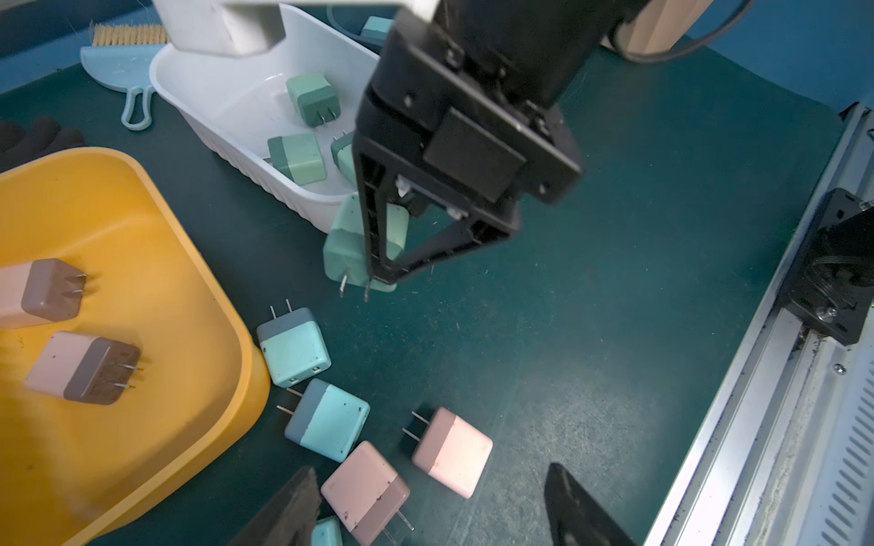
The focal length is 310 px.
> To look directly at the yellow bin located at (246, 340), should a person facing the camera head-on turn right or left?
[1] left [2] right
2
> If the arm jogs its gripper a bit to the left in the camera image, does that move it toward or away from the blue plug located at (292, 347)?
[1] away from [2] toward
2
